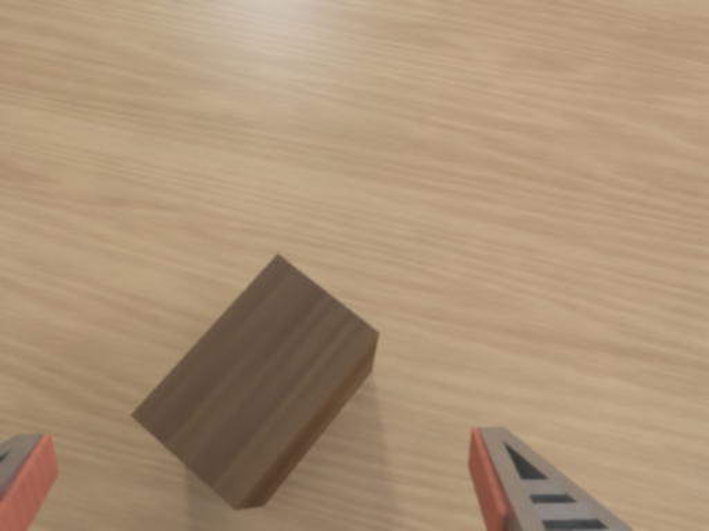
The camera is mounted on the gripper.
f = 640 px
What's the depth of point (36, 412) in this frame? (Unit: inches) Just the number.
5.2
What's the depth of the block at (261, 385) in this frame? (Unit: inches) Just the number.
4.0
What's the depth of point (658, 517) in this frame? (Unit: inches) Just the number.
5.0
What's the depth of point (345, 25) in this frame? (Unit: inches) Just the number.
6.6
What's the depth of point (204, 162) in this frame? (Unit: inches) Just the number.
6.0
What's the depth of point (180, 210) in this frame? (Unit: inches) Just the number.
5.9
